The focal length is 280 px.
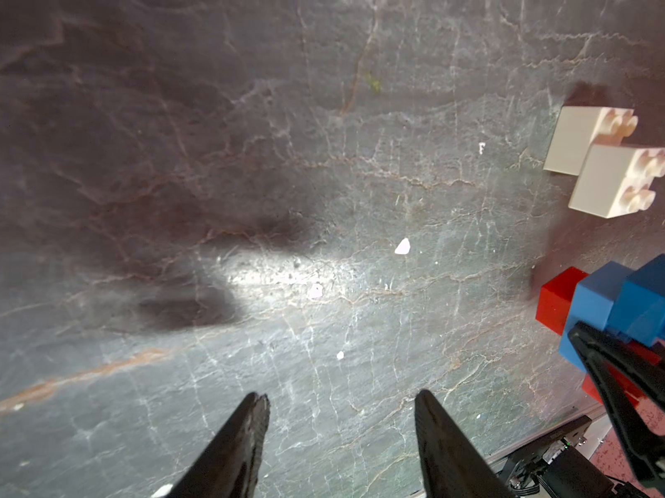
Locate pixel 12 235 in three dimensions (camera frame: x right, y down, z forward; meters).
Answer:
(-0.087, -0.004, 0.078)

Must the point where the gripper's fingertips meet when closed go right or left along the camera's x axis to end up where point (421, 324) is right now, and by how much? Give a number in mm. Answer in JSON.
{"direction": "right", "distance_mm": 52}

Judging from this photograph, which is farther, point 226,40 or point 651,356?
point 651,356

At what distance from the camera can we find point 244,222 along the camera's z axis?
0.336ft

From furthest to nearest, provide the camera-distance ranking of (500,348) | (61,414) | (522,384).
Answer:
(522,384) > (500,348) > (61,414)

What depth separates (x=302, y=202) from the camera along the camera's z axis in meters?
0.109

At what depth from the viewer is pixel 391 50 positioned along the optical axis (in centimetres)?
10.1

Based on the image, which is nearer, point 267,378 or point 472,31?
point 472,31

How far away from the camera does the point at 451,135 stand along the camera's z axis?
126 mm

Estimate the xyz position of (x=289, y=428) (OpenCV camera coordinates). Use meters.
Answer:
(-0.023, 0.092, 0.155)

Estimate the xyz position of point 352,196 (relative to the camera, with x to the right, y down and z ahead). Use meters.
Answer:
(0.009, -0.021, 0.117)

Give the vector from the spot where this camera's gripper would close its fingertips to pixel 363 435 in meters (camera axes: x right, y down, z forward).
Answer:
(0.019, 0.068, 0.093)

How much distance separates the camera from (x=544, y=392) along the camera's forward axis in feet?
1.034

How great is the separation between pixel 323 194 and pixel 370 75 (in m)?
0.043

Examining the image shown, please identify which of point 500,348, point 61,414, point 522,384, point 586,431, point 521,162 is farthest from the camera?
point 586,431

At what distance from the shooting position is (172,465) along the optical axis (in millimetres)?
131

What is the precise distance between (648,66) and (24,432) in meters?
0.348

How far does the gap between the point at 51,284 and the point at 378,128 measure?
4.66 inches

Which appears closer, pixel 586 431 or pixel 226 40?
pixel 226 40

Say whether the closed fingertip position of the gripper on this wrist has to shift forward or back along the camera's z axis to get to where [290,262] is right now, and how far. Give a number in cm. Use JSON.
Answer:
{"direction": "forward", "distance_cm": 2.1}

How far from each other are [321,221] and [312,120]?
0.036 m

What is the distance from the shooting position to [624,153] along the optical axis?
12.8 centimetres

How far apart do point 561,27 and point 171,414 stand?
0.240m

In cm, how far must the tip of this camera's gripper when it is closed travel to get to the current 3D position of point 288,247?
5.7

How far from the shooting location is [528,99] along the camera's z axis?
0.448 ft

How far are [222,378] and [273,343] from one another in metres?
0.025

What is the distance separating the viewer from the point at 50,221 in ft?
0.264
